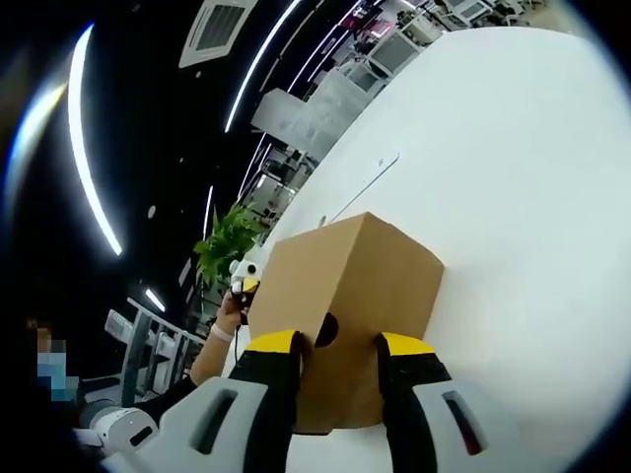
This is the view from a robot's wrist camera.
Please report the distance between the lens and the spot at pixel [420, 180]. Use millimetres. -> The depth is 240 millimetres.
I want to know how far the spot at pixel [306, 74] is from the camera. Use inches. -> Roughly 170.1 inches.
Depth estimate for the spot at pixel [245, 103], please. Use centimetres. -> I'd say 382.1 centimetres.
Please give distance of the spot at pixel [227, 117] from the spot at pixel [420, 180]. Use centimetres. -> I get 446.5 centimetres.
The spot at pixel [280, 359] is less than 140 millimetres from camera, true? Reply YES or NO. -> YES.
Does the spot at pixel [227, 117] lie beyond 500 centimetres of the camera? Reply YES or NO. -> NO.
